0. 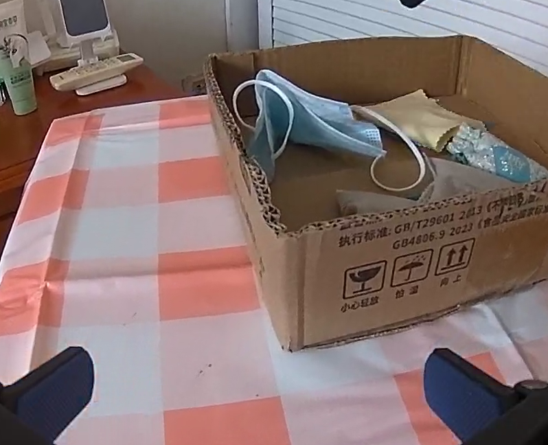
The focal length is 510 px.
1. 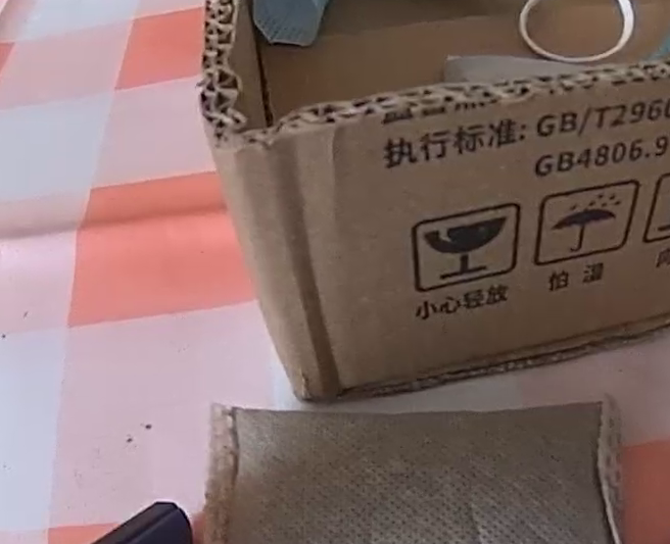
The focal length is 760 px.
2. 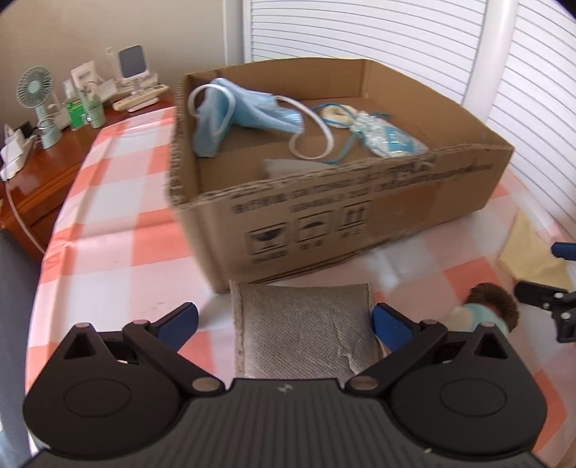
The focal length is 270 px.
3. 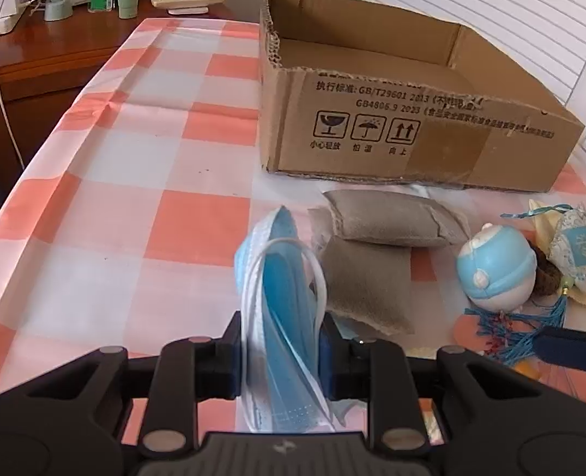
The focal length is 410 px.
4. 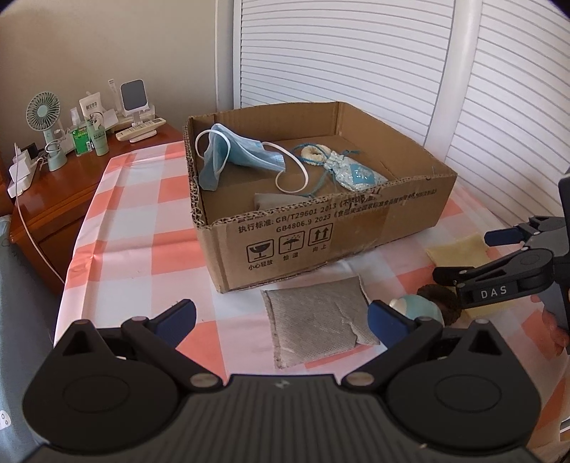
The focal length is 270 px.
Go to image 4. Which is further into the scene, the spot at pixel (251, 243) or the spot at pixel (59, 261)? The spot at pixel (59, 261) lies farther out.
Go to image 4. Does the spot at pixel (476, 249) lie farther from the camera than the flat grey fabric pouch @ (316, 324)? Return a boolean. True
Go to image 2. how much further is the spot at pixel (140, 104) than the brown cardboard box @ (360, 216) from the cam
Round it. Roughly 35 centimetres.
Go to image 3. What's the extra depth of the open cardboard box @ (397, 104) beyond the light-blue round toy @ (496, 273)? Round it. Close to 4 centimetres.
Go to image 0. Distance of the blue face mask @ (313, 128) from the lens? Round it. Depth: 35 centimetres.
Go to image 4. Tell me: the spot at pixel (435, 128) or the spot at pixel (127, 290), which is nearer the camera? The spot at pixel (127, 290) is nearer.
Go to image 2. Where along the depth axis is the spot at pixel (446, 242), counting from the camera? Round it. Somewhere near 19 centimetres.
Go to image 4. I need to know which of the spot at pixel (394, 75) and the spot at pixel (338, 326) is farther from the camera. The spot at pixel (394, 75), by depth.
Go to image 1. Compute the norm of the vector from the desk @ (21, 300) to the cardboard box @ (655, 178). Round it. About 17 centimetres, straight-line.
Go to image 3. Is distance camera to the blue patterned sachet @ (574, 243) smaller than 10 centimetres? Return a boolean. False
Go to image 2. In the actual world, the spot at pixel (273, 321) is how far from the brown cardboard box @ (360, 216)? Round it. It's about 7 centimetres.
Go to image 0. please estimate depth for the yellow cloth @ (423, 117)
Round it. Depth: 37 centimetres.
